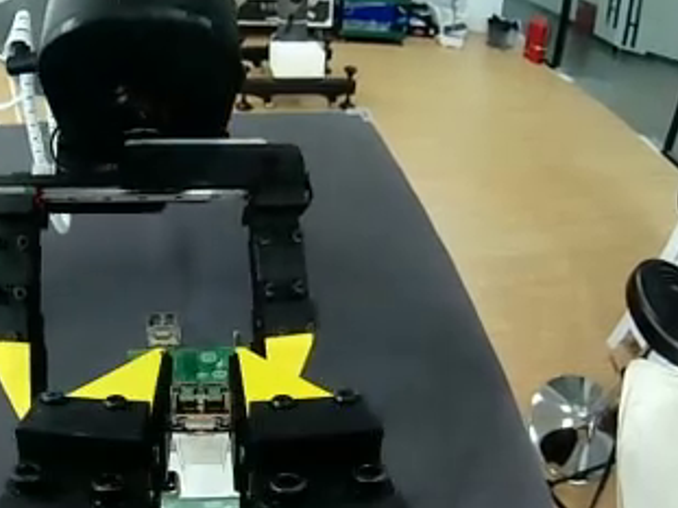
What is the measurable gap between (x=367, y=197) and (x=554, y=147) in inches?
92.56

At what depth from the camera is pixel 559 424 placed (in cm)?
119.6

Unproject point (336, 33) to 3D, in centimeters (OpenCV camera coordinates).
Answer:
(4.7, -173.4, 339.0)

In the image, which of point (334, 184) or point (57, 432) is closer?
point (57, 432)

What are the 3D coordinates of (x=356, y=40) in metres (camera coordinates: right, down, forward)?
(0.207, -1.712, 3.479)

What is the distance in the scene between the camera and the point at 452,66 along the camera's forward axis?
3.314m

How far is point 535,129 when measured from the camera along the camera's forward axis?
2.624 meters

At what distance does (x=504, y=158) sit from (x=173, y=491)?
240.3 cm

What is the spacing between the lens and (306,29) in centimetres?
227.4

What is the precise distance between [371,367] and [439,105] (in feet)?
8.444

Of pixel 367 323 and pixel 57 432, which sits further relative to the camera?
pixel 367 323

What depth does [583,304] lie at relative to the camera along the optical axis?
157.0cm

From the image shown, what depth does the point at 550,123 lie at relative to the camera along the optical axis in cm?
273.9

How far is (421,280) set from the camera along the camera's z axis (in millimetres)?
477

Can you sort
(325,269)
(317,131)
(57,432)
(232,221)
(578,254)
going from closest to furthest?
(57,432), (325,269), (232,221), (317,131), (578,254)

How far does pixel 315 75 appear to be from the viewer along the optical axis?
2327 mm

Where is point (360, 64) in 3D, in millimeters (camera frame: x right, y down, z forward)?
(201, -1336, 3113)

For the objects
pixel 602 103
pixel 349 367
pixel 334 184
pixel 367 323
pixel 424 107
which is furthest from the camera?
pixel 602 103

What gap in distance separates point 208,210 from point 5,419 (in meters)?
0.325

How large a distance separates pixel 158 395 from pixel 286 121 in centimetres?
65.3

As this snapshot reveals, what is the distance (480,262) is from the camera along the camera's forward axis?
1.679 meters

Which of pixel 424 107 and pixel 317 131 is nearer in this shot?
pixel 317 131

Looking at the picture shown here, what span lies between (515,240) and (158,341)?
1.797 m
